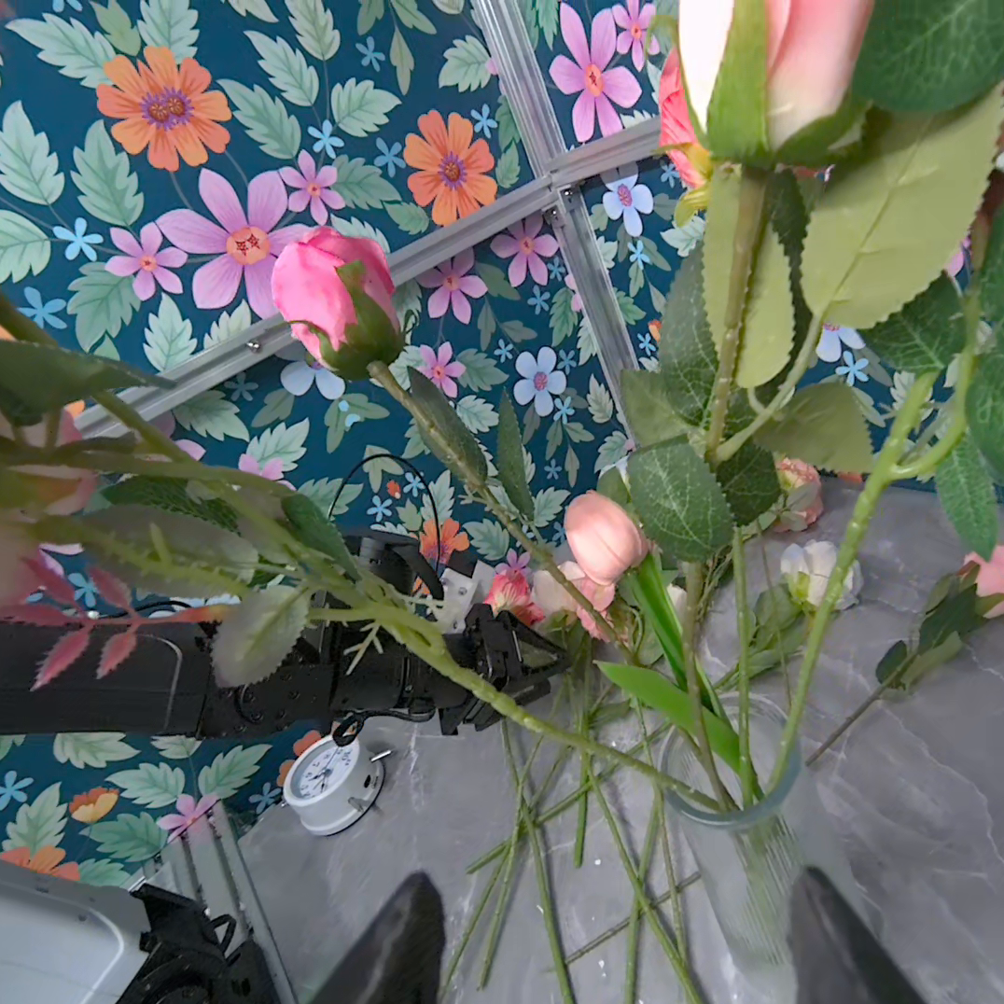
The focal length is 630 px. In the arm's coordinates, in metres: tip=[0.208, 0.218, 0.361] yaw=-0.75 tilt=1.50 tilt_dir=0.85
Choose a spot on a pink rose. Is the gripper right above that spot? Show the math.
Pink rose: pixel (607, 542)
Going straight down, the gripper lands: below the image
Error right in the image ≈ -0.019 m
Error up in the image ≈ 0.196 m
Image right, in the arm's axes = (cos(yaw), sin(yaw)) = (cos(-0.75), sin(-0.75)) = (0.732, -0.682)
Image up, in the arm's axes = (-sin(yaw), cos(yaw)) = (0.682, 0.732)
Move = error right × image right + error up × image up = -0.019 × (0.732, -0.682) + 0.196 × (0.682, 0.732) = (0.120, 0.156) m
Goal = tip + move = (0.208, 0.218) + (0.120, 0.156) = (0.328, 0.374) m
Distance to move = √(0.120² + 0.156²) = 0.197 m
Lined up (within 0.02 m)? 0.197 ≥ 0.02, so no
